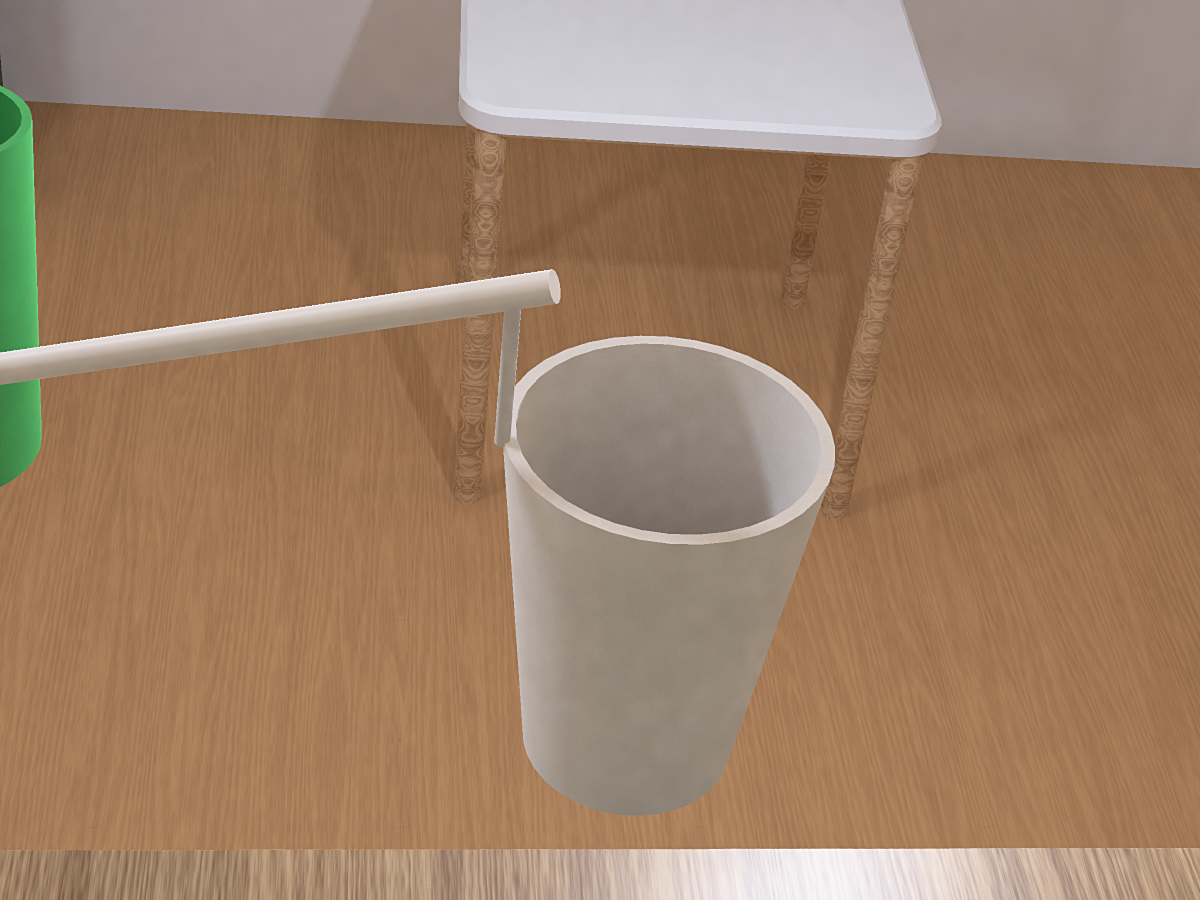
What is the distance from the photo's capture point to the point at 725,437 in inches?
19.15

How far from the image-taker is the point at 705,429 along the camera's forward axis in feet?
1.601

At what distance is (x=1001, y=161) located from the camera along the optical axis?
2.814 metres

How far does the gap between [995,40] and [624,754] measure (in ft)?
7.773

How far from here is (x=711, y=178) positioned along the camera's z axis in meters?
2.714

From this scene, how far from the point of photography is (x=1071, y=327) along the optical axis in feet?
8.276

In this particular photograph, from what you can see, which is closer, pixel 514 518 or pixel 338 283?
pixel 514 518

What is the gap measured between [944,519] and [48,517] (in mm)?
908

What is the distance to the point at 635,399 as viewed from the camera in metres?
0.486

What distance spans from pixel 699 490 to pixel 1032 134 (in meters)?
2.409

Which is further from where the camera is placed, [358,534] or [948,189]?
[948,189]

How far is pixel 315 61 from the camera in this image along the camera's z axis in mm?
2694

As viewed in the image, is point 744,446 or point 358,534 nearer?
point 744,446

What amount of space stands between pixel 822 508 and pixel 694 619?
177.8 cm

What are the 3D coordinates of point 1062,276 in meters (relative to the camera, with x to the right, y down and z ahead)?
(0.564, -0.212, 2.608)

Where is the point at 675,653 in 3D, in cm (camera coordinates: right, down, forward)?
(1.6, 4.3, 45.0)

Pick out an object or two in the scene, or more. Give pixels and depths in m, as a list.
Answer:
- cup [643,605]: 0.439 m

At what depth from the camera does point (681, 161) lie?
2.740m
